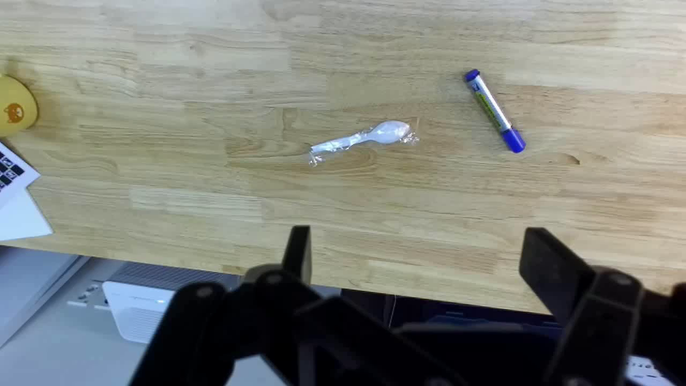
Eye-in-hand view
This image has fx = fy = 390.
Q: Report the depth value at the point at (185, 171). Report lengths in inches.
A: 25.7 inches.
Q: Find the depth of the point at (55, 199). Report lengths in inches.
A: 28.7 inches.
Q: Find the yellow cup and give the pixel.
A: (19, 104)
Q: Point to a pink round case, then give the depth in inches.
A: No pink round case in view, so I can't say.
